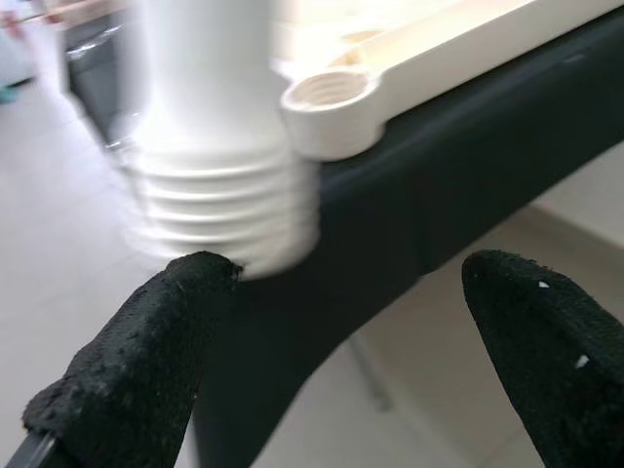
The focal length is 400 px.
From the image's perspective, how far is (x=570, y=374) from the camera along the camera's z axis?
2.45 inches

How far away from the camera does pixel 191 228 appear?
0.120 m

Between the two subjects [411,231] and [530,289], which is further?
[411,231]

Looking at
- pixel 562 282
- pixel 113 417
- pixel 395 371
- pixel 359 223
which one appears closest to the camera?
pixel 113 417

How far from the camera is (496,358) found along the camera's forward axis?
8.5 centimetres

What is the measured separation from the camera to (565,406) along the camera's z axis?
2.50 inches

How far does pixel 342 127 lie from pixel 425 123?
0.192 feet

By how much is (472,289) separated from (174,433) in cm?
7.1

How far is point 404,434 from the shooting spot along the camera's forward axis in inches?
31.20

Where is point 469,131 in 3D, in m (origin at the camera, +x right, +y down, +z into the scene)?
(0.100, -0.067, 0.254)

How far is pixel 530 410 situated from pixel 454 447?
83.0 cm

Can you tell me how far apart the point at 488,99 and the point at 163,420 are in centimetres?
26.7

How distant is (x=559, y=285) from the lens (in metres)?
0.076

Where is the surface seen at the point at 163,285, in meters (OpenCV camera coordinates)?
(-0.029, 0.010, 0.076)

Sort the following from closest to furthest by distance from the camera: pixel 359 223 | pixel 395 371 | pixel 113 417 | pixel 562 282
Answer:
pixel 113 417, pixel 562 282, pixel 359 223, pixel 395 371

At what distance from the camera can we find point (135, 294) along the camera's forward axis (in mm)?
75

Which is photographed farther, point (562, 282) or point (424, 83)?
point (424, 83)

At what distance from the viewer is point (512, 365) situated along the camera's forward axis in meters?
0.078

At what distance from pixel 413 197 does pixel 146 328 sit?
0.215 meters

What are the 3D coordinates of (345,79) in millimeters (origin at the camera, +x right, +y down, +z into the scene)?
(20, -95, 242)

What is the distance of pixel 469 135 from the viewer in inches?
10.03

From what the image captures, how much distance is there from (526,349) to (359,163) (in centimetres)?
17.4

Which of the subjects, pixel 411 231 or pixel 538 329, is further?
pixel 411 231
